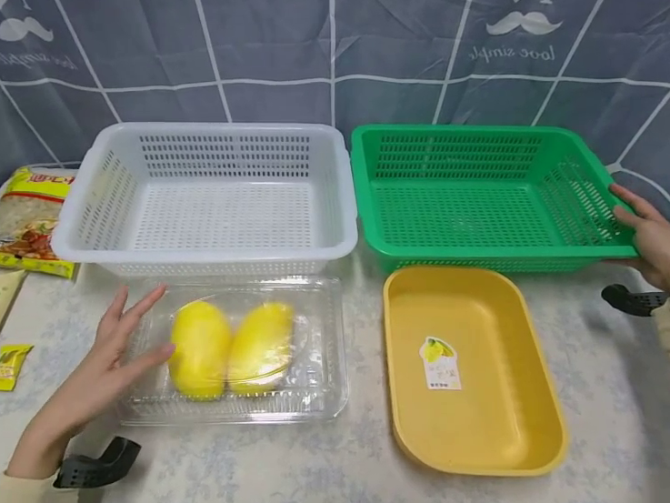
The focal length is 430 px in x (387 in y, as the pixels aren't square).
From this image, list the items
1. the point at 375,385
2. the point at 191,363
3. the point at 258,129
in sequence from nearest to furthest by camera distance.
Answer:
the point at 191,363, the point at 375,385, the point at 258,129

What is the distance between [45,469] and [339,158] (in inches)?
18.82

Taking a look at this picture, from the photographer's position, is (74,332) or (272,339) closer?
(272,339)

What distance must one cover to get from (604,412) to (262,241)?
0.468 meters

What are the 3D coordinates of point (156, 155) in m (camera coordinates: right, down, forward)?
(-0.271, -0.161, 0.634)

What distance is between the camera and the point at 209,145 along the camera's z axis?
0.627 m

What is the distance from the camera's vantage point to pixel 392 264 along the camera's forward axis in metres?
0.595

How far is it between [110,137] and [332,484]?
0.546m

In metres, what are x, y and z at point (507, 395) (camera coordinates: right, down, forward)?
(0.193, 0.179, 0.500)

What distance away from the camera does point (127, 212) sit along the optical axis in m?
0.604

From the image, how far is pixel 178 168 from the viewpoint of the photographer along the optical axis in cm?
65.4

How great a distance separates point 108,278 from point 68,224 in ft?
0.344

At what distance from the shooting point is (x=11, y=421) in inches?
17.50

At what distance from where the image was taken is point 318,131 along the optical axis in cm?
62.7

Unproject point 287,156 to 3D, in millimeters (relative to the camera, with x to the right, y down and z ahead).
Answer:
(-74, -163, 654)

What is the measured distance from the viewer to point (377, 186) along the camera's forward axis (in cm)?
68.8

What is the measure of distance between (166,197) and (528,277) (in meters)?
0.546

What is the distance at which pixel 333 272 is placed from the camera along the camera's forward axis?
0.596m

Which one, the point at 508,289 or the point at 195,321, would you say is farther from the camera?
the point at 508,289

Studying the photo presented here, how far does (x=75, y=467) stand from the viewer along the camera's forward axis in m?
0.358

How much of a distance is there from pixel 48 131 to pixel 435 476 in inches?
29.21

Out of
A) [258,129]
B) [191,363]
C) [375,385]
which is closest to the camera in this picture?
[191,363]
